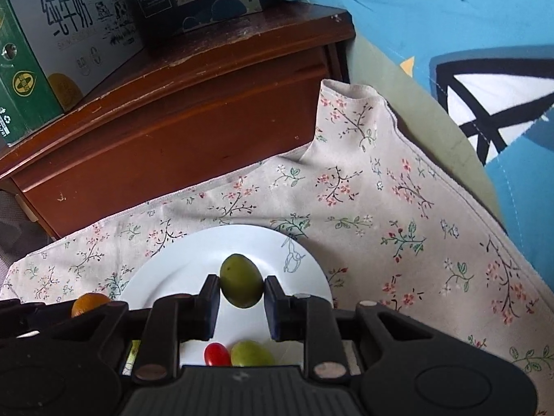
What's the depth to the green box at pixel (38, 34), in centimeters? 23.5 centimeters.
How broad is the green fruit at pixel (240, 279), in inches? 1.0 inches.
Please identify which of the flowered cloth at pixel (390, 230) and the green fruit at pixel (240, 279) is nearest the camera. The green fruit.
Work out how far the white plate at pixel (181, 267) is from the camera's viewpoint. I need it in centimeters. 29.9 centimeters.
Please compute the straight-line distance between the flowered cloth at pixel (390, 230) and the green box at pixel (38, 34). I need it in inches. 16.1 inches.
